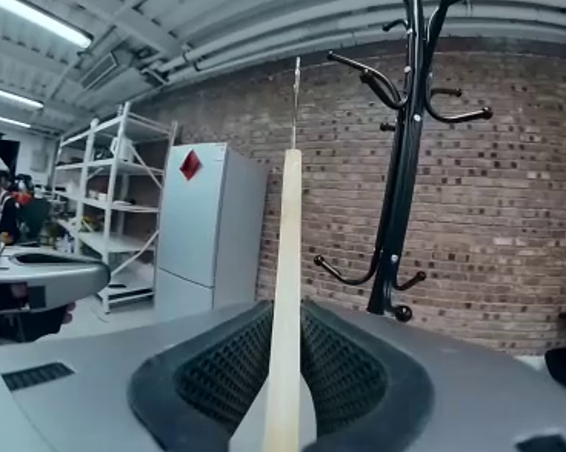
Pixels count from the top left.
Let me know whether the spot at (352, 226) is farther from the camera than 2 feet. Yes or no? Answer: yes
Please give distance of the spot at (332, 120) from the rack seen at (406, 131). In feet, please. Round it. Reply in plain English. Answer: It's about 4 feet.
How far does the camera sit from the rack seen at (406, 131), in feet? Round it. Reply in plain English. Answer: Its depth is about 1 foot.
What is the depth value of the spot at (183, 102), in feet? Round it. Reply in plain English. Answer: Approximately 8 feet.
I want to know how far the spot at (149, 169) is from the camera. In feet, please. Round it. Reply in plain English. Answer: Close to 7 feet.
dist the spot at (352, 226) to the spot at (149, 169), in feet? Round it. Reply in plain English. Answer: approx 6 feet
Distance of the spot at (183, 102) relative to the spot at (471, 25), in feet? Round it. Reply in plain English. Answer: Roughly 9 feet.
